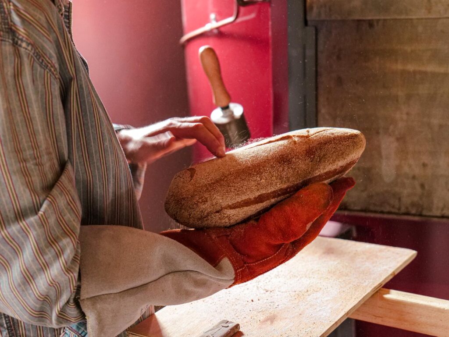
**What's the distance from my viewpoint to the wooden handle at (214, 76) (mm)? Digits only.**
1345

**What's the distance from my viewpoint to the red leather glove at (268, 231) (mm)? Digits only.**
1076

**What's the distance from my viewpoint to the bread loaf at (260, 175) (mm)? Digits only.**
1098

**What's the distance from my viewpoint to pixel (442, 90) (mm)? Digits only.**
1280

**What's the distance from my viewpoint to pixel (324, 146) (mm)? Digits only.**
1126

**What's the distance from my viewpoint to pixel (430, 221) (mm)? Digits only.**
1362

